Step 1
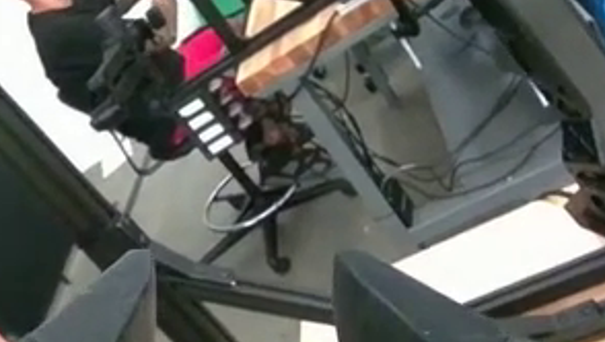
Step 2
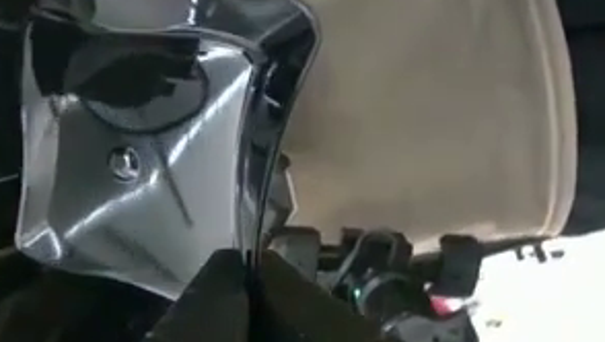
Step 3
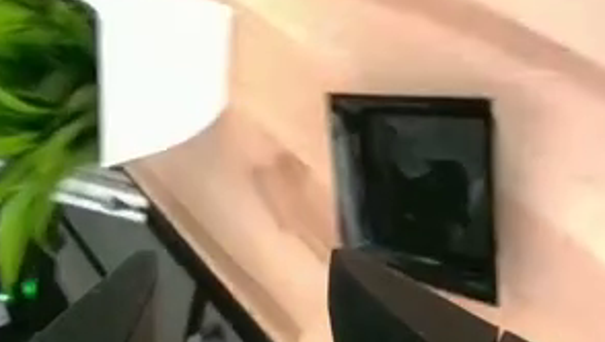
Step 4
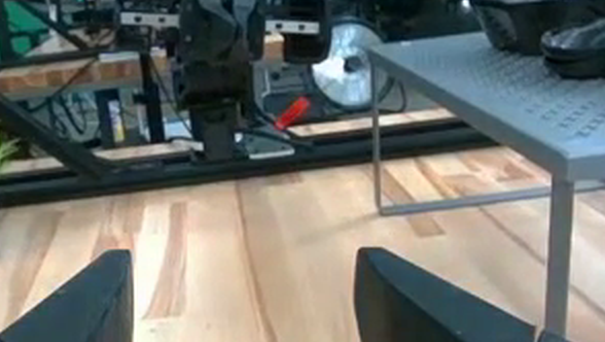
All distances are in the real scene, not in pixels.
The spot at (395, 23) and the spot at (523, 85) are 15 feet apart.
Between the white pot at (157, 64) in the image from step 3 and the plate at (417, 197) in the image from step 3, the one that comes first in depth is the plate.
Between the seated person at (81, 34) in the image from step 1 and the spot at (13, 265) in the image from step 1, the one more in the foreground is the seated person at (81, 34) in the image from step 1.
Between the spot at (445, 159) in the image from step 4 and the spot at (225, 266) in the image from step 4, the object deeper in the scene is the spot at (445, 159) in the image from step 4.
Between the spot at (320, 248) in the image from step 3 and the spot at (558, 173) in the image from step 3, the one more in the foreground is the spot at (558, 173) in the image from step 3.
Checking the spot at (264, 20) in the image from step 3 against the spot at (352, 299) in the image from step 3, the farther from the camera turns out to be the spot at (264, 20) in the image from step 3.
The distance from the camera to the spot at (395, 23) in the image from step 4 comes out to 15 feet.
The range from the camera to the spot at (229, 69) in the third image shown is 1 foot.
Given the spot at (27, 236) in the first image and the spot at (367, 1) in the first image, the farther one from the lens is the spot at (27, 236) in the first image.
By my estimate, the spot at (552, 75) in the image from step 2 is 2 feet from the camera.
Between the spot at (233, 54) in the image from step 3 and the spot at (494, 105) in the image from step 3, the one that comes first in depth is the spot at (494, 105) in the image from step 3.
